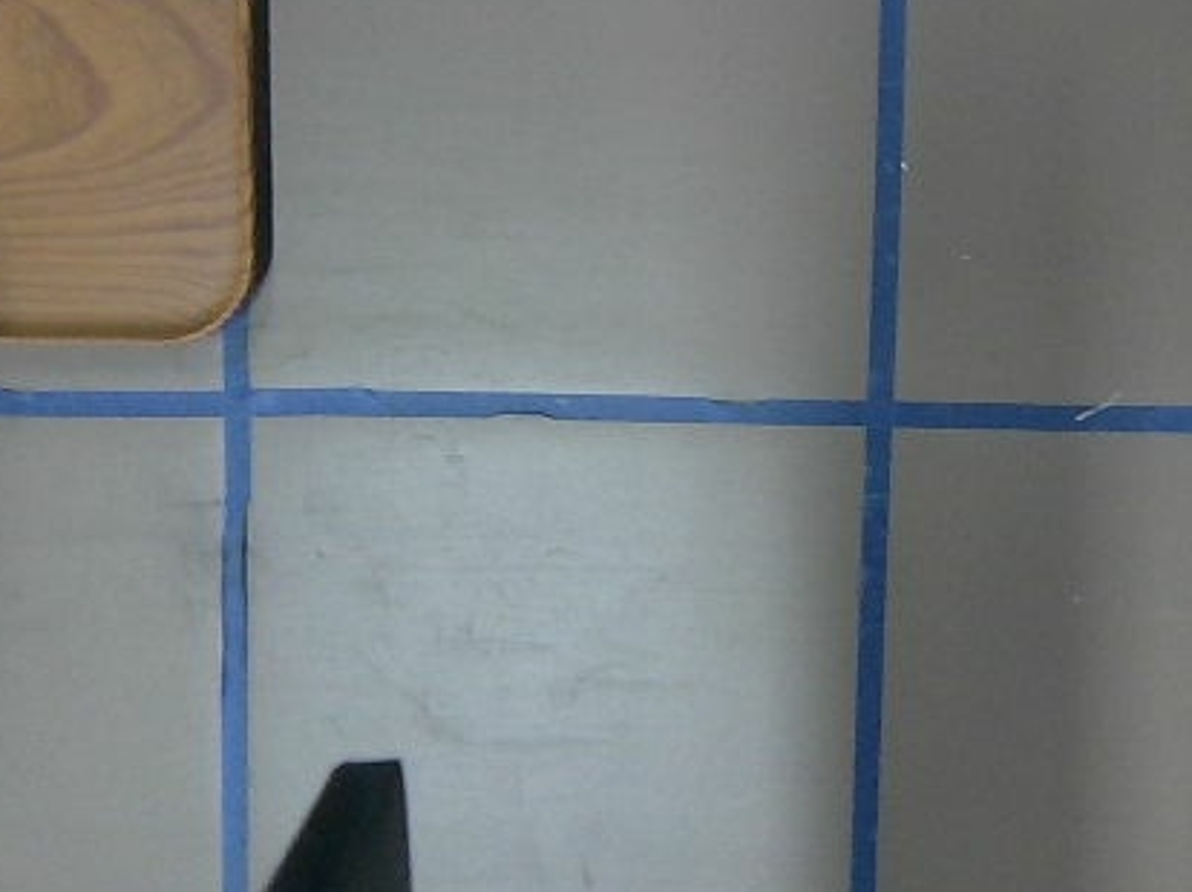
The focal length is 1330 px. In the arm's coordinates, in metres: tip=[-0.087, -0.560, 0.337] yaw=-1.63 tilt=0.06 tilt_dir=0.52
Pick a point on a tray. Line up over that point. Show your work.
Tray: at (61, 73)
Where the gripper would land: (766, 415)
Error right in the picture ~ -0.259 m
Error up in the picture ~ 0.128 m
Picture right, in the arm's axes = (cos(yaw), sin(yaw)) = (cos(-1.63), sin(-1.63)) = (-0.059, -0.998)
Picture up, in the arm's axes = (-sin(yaw), cos(yaw)) = (0.998, -0.059)
Move = error right * picture right + error up * picture up = -0.259 * (-0.059, -0.998) + 0.128 * (0.998, -0.059) = (0.143, 0.251) m
Target = tip + move = (-0.087, -0.560) + (0.143, 0.251) = (0.056, -0.309) m
Length of the move = sqrt(0.143**2 + 0.251**2) = 0.289 m
Lined up before moving (within 0.02 m)? 0.289 >= 0.02, so no
